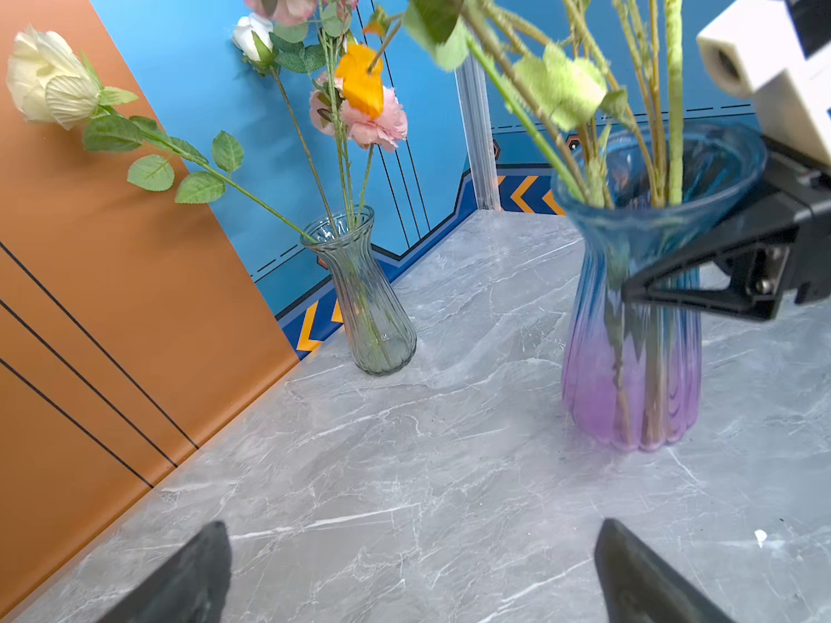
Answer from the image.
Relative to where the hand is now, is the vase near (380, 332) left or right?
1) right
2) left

2)

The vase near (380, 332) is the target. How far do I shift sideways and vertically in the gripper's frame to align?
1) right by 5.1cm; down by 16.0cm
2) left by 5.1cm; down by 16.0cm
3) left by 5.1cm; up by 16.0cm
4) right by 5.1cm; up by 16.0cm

2)

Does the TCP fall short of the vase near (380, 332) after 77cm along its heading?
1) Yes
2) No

2)

